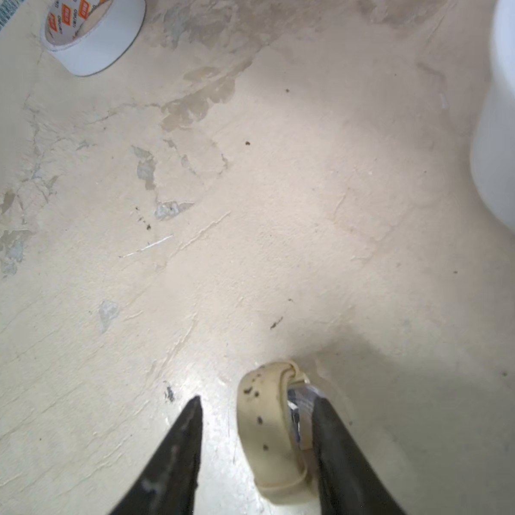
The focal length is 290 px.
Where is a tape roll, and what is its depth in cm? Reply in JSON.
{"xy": [86, 40], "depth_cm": 22.7}
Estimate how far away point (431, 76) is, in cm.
15.2
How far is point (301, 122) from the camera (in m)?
0.170
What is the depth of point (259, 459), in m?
0.086
